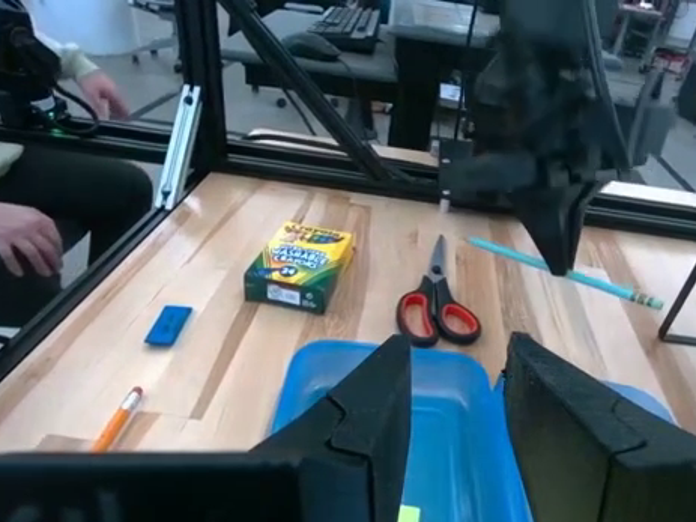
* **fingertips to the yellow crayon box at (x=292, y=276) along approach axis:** 30.0 cm
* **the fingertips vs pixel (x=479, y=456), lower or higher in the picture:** Higher
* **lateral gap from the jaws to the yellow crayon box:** Left by 11.6 cm
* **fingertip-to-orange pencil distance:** 29.6 cm
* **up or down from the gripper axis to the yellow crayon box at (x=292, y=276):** Down
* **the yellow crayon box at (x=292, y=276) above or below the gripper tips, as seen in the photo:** Above
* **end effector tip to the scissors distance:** 33.7 cm
